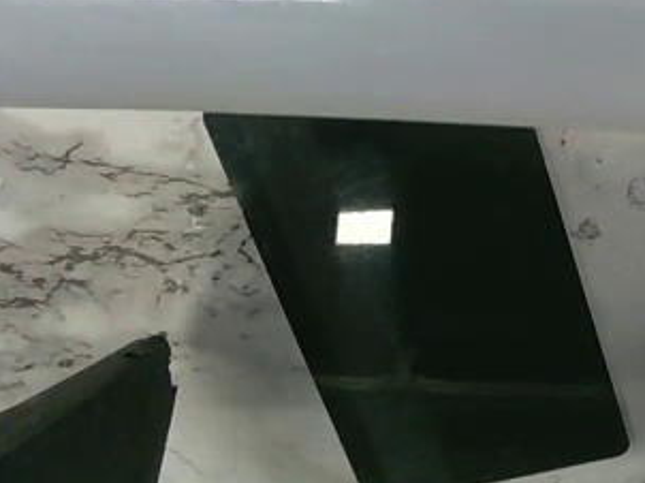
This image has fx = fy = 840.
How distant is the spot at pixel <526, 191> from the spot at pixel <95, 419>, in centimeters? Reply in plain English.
The distance of the spot at pixel <95, 419> from the spot at pixel <526, 191> is about 7.6 cm.
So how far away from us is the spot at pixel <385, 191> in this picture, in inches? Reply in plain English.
From where the picture was taken, the spot at pixel <385, 191> is about 5.7 in away.
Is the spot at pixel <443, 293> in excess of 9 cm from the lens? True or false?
True.
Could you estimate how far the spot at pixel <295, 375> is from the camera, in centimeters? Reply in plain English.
From the viewpoint of this photo, the spot at pixel <295, 375> is 16.3 cm away.
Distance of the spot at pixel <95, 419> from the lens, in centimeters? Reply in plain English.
From the viewpoint of this photo, the spot at pixel <95, 419> is 12.4 cm away.
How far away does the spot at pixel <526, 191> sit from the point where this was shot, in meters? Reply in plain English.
The depth of the spot at pixel <526, 191> is 0.139 m.
